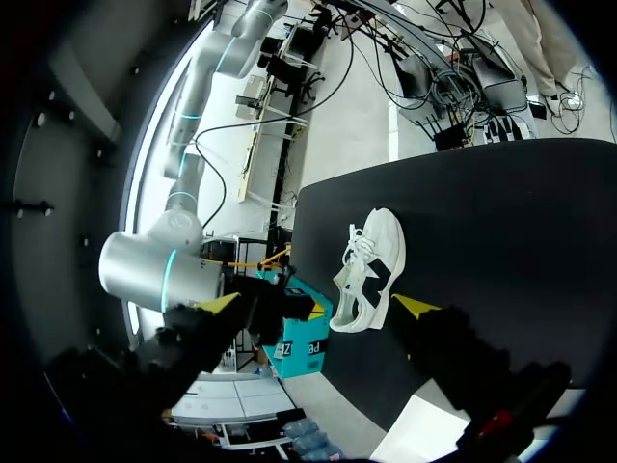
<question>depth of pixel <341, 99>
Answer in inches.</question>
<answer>84.1 inches</answer>
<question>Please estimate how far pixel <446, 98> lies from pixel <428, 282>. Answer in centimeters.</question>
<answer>107.2 centimeters</answer>
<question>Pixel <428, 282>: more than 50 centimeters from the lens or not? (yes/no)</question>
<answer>no</answer>
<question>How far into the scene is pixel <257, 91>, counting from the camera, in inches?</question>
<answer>124.4 inches</answer>
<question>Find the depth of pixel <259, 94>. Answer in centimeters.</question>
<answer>318.6 centimeters</answer>
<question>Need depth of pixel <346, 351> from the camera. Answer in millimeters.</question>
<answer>513 millimeters</answer>
